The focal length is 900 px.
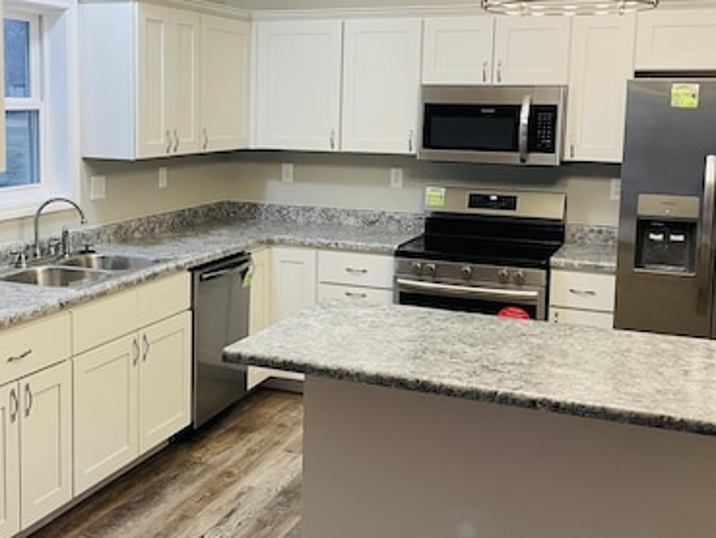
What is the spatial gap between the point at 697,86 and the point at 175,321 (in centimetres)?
243

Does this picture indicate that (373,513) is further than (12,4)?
No

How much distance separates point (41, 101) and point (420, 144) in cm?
193

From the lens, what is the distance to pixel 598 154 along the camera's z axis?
14.8ft

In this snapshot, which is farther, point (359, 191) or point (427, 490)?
point (359, 191)

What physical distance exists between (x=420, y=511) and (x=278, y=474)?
1405 millimetres

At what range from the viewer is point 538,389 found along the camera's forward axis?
2.24 meters

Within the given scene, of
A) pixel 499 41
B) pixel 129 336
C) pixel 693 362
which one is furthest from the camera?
pixel 499 41

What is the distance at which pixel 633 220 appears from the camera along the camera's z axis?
403cm

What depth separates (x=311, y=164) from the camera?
5345 millimetres

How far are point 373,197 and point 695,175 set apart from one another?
6.13ft

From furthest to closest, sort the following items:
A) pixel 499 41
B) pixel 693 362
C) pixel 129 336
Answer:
pixel 499 41 → pixel 129 336 → pixel 693 362

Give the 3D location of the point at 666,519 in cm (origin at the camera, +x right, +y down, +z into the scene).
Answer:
(78, 64, 241)

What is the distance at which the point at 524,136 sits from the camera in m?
4.50

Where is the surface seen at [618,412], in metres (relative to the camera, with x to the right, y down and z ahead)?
(0.59, 0.33, 2.14)

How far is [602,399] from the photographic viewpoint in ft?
7.20

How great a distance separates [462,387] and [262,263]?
2.66 meters

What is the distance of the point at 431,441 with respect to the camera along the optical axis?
2.59 meters

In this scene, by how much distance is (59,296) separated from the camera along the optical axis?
3.14 meters

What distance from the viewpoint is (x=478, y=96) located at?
4.59 meters

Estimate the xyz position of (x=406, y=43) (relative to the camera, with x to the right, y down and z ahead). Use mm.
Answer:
(254, -1188, 4718)

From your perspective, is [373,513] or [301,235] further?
[301,235]

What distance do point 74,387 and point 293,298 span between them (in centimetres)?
176
